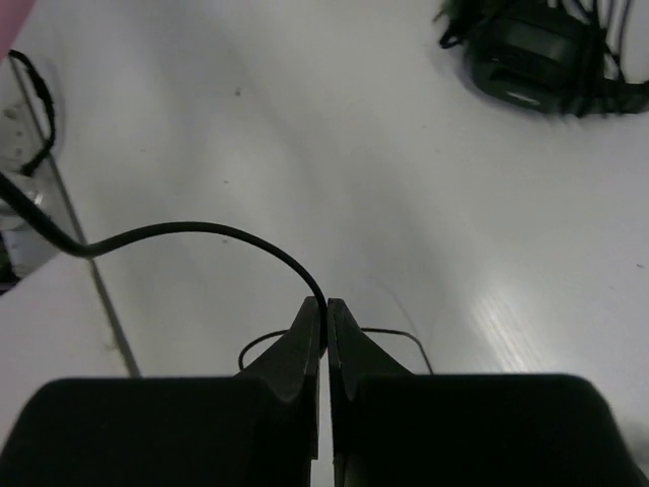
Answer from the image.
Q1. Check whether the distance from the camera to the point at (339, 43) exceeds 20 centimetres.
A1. Yes.

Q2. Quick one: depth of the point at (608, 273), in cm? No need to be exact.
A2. Approximately 29 centimetres.

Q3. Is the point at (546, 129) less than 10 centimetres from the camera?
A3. No.

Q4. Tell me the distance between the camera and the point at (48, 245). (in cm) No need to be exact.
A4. Approximately 44 centimetres.

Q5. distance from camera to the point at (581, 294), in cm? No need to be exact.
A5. Approximately 29 centimetres.

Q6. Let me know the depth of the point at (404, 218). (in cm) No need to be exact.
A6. Approximately 33 centimetres.

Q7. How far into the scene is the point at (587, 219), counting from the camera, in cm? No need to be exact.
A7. Approximately 29 centimetres.

